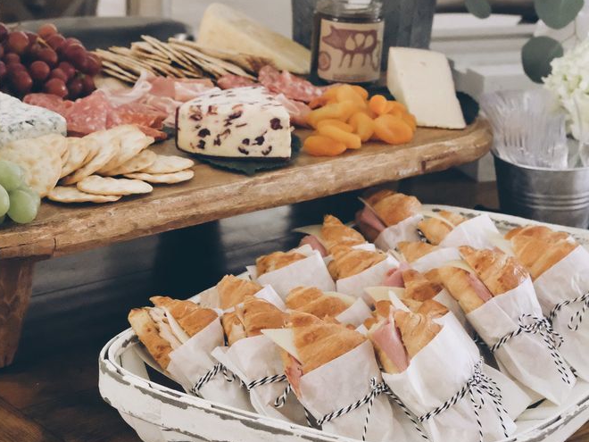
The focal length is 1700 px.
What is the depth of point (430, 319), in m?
1.36
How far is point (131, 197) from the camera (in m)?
1.55
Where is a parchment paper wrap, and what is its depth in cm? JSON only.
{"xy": [446, 388], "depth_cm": 132.8}
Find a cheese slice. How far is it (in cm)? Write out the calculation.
Pixel: (250, 39)
Endpoints: (201, 20), (310, 63)
Size in pixels = sqrt((310 - 201)^2 + (63 - 20)^2) = 117 px
Physical size ≈ 13.8 cm
Distance from the camera = focal length * physical size / size in pixels = 1700 * 13.8 / 117 = 200.5 cm
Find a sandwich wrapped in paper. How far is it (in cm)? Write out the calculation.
Pixel: (510, 321)
Endpoints: (461, 246), (563, 399)
Size in pixels = sqrt((563 - 461)^2 + (399 - 246)^2) = 184 px
Physical size ≈ 15.3 cm
Distance from the camera = focal length * physical size / size in pixels = 1700 * 15.3 / 184 = 141.4 cm
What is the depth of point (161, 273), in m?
1.70
